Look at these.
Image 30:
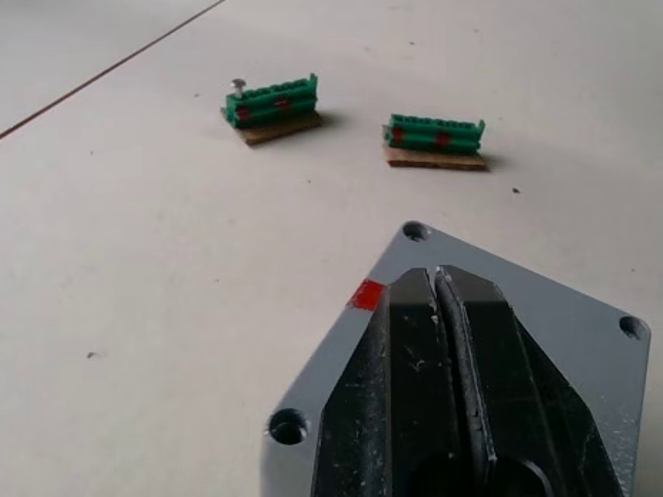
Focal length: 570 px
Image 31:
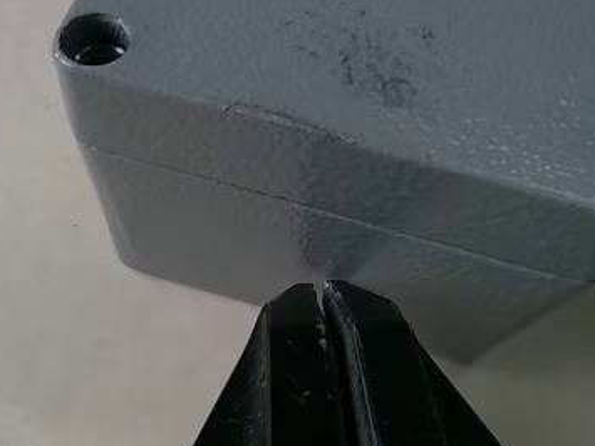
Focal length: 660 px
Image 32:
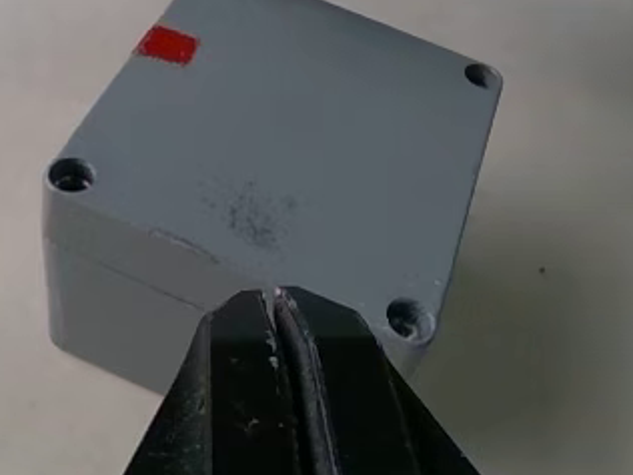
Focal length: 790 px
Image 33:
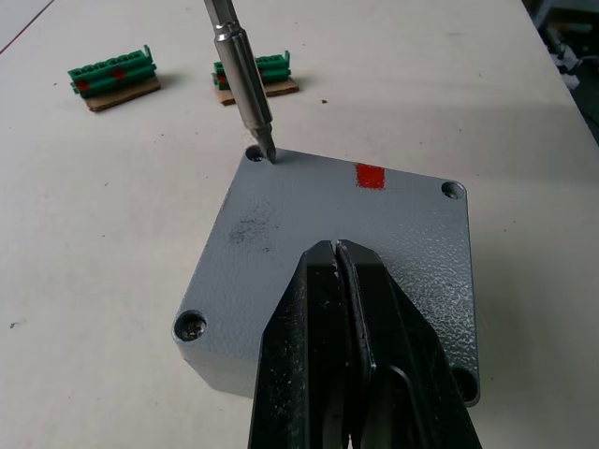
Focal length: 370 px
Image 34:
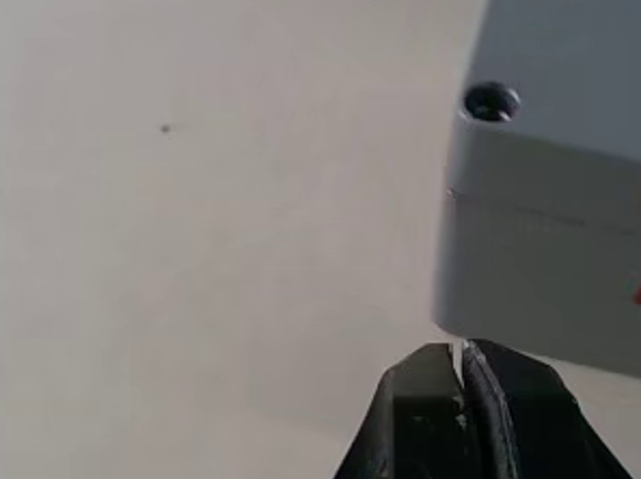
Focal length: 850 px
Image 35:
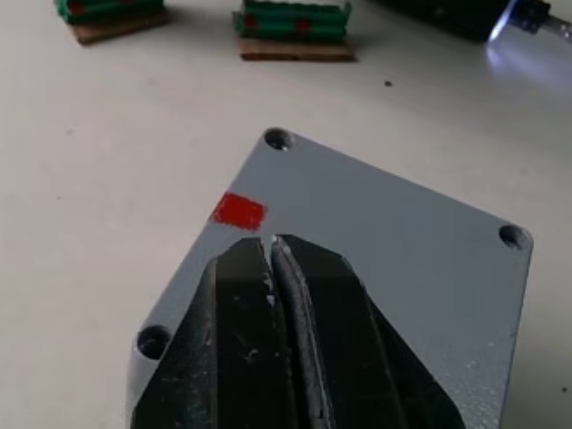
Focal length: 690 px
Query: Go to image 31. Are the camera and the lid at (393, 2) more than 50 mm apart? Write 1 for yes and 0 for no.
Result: 1
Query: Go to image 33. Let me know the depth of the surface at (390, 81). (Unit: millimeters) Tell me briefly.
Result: The surface at (390, 81) is at a depth of 248 mm.
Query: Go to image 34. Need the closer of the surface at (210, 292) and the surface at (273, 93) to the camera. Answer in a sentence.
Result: Out of the surface at (210, 292) and the surface at (273, 93), closest to the camera is the surface at (210, 292).
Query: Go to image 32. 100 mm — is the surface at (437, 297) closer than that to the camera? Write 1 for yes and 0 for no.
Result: 0
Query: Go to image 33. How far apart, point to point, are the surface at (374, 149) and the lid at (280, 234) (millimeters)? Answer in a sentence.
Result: The vector from the surface at (374, 149) to the lid at (280, 234) has a length of 122 mm.
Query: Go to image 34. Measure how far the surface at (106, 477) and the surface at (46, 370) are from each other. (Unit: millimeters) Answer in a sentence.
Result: The segment joining the surface at (106, 477) and the surface at (46, 370) has a length of 26 mm.
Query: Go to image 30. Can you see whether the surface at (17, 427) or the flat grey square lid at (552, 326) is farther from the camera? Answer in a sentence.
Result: Between the surface at (17, 427) and the flat grey square lid at (552, 326), the more distant from the lens is the surface at (17, 427).
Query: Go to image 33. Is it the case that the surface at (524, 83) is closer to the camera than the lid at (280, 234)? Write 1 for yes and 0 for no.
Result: 0
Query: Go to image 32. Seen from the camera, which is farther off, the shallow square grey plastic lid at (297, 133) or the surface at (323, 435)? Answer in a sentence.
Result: Comparing the shallow square grey plastic lid at (297, 133) with the surface at (323, 435), the object at greater depth is the shallow square grey plastic lid at (297, 133).
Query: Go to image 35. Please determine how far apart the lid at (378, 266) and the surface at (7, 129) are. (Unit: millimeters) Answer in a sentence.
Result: A straight line from the lid at (378, 266) to the surface at (7, 129) would be 152 mm long.
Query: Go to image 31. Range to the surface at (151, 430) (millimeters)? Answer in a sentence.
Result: From where the picture was taken, the surface at (151, 430) is about 111 mm away.
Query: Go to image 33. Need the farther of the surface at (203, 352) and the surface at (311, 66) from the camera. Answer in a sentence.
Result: Of the surface at (203, 352) and the surface at (311, 66), the one sitting further away is the surface at (311, 66).
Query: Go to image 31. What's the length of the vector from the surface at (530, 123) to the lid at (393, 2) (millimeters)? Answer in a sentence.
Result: The lid at (393, 2) lies at a distance from the surface at (530, 123) of about 23 mm.
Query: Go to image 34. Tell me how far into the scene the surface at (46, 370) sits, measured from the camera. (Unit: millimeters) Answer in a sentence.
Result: The surface at (46, 370) has a depth from the camera of 164 mm.
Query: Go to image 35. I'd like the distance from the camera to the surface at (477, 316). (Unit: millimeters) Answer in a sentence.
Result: In camera coordinates, the surface at (477, 316) has a depth of 151 mm.
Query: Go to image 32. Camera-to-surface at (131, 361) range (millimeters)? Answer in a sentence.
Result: Along the camera's viewing axis, the surface at (131, 361) is 164 mm out.
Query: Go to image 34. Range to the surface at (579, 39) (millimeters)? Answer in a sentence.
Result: The distance from the camera to the surface at (579, 39) is 126 mm.
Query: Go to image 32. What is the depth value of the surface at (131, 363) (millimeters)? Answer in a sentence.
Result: The surface at (131, 363) lies at roughly 165 mm from the camera.
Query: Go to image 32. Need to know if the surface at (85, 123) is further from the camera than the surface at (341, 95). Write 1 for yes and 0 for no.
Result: 0
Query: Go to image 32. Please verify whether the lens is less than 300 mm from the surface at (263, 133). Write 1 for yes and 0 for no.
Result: 1
